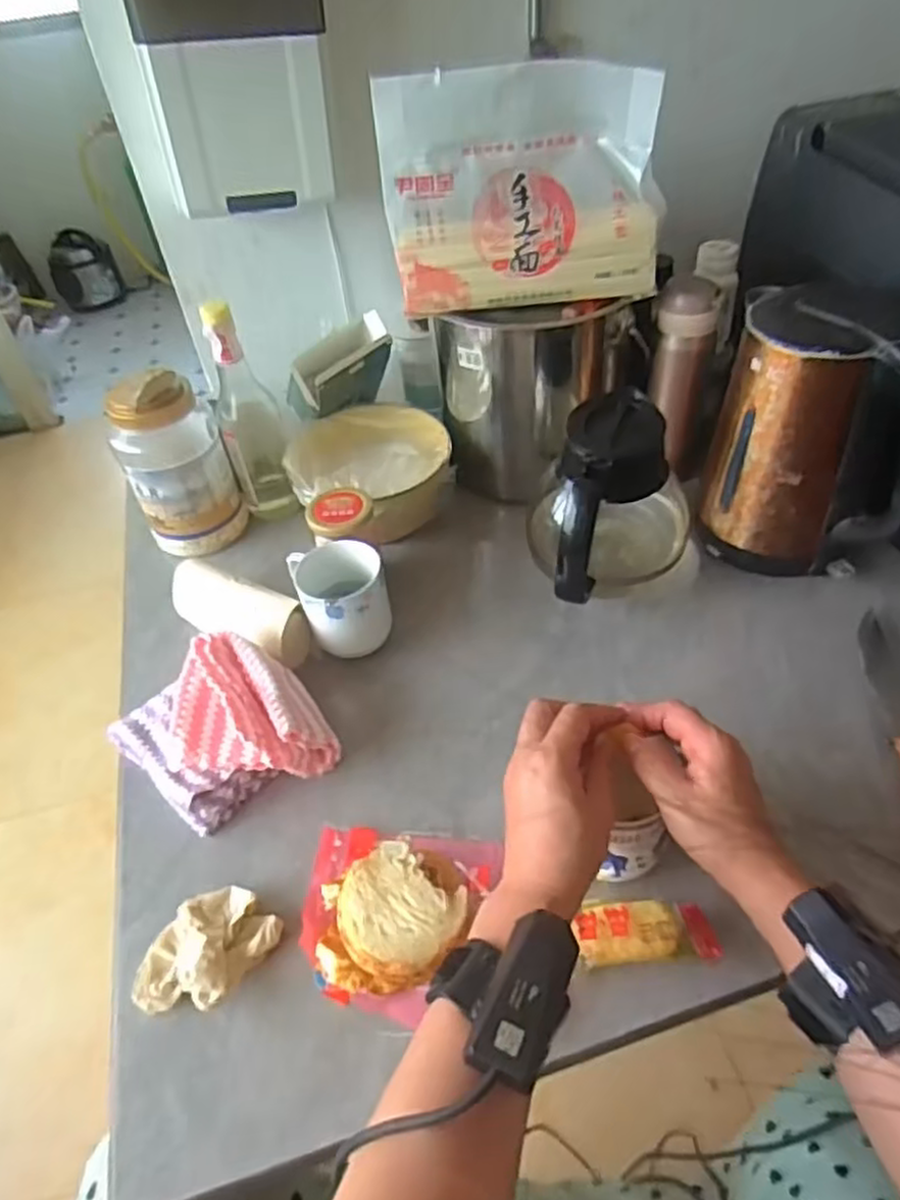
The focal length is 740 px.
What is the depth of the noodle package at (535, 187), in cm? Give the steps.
Edge pixels: (381, 187), (659, 189)
Actual size ≈ 24.2 cm
Apparent size = √((659 − 381)² + (189 − 187)²) = 278 px
Depth = focal length × actual size / apparent size = 740 × 24.2 / 278 = 64.4 cm
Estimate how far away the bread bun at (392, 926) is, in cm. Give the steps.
Edge pixels: (392, 839), (392, 994)
Actual size ≈ 10.9 cm
Apparent size = 994 − 839 = 155 px
Depth = focal length × actual size / apparent size = 740 × 10.9 / 155 = 52.0 cm
